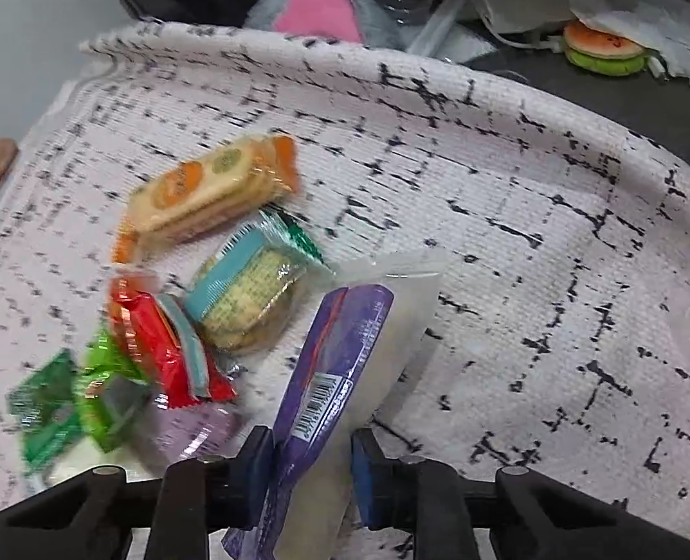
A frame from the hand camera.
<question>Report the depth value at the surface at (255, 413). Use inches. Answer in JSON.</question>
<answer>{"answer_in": 7.8}</answer>
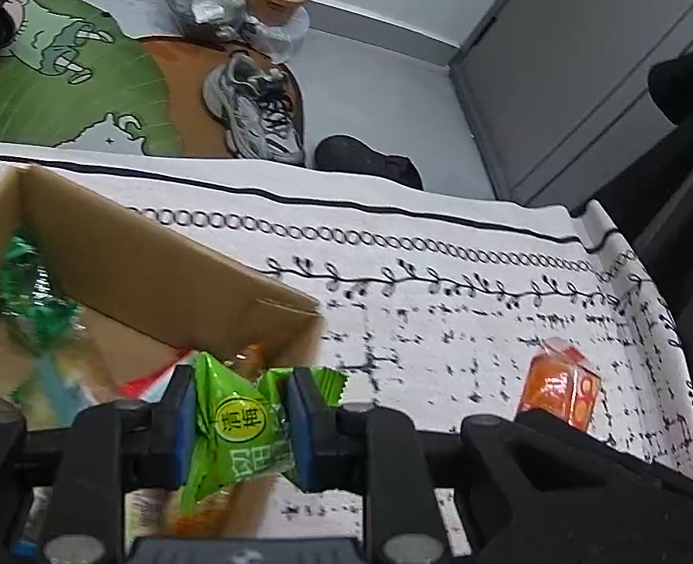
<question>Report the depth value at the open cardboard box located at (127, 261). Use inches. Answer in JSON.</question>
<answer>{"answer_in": 9.9}</answer>
